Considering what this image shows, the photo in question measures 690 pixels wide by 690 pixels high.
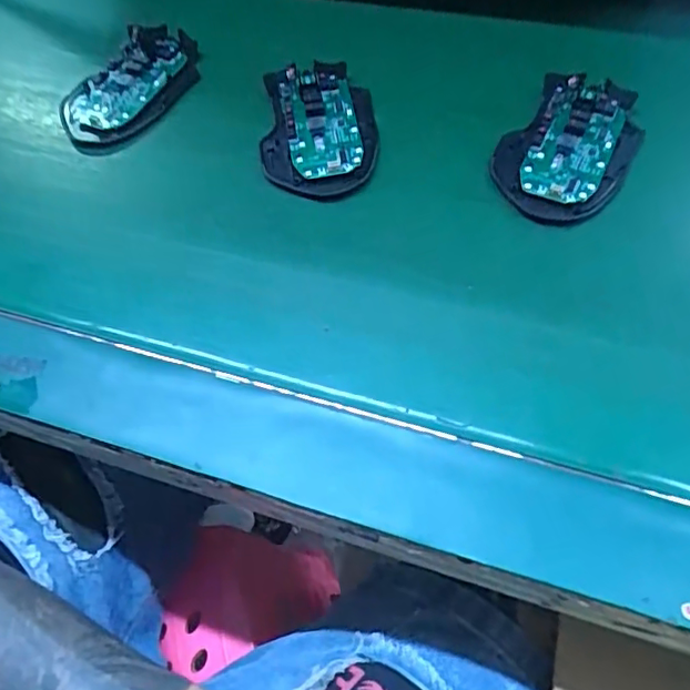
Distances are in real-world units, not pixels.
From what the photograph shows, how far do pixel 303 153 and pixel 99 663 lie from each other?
0.32 meters

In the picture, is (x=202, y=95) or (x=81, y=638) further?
(x=202, y=95)

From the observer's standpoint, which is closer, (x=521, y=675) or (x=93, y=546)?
(x=521, y=675)

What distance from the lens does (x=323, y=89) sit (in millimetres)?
421

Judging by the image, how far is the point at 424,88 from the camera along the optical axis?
1.507 feet

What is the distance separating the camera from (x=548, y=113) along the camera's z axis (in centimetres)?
38.7

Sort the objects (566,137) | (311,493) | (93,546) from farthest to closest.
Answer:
(93,546), (566,137), (311,493)

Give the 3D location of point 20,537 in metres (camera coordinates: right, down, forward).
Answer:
(-0.211, 0.125, 0.403)

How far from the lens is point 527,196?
1.194ft

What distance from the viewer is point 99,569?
0.42m

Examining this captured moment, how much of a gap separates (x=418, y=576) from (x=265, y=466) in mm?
168

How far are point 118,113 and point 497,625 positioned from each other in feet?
1.34

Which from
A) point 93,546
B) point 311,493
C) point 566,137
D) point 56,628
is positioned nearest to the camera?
point 311,493

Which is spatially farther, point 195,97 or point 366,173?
point 195,97

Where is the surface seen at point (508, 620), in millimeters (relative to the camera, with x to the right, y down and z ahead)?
(100, 168, 377)

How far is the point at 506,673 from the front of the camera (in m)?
0.36

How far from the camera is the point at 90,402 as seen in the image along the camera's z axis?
318mm

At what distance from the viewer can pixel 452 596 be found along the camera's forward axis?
38.5 cm

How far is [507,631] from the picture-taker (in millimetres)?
373

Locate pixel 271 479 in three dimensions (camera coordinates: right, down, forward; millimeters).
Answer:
(-35, 63, 291)

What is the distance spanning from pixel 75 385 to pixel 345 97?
0.26m

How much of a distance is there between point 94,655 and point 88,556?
0.302ft

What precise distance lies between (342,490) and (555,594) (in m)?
0.10
